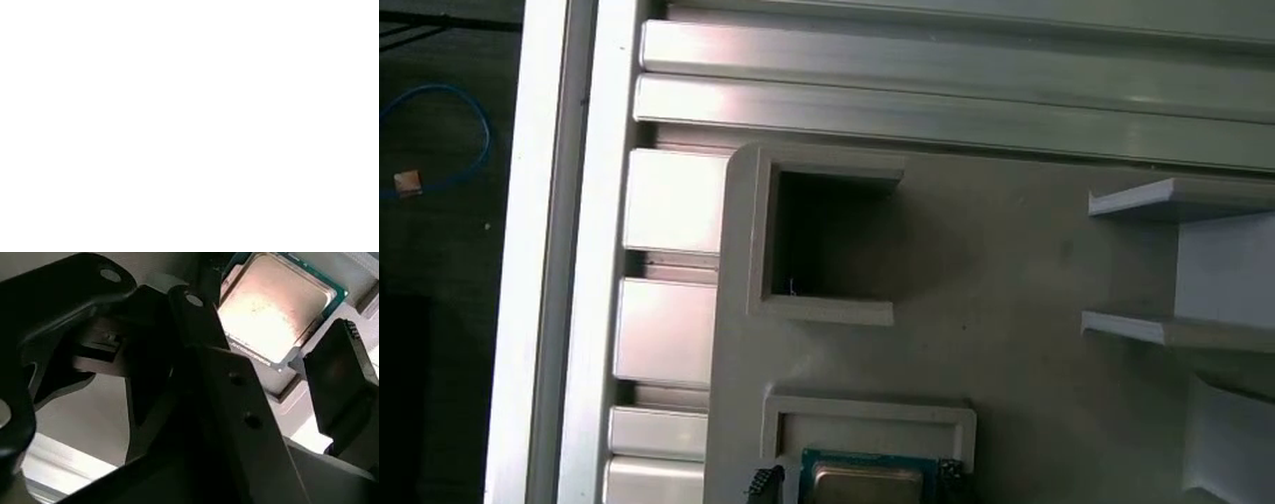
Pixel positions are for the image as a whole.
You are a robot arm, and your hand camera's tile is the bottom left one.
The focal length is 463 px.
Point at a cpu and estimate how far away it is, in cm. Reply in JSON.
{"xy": [278, 295], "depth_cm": 14.4}
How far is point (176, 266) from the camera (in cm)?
15.4
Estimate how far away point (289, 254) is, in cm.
14.1
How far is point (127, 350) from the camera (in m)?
0.11
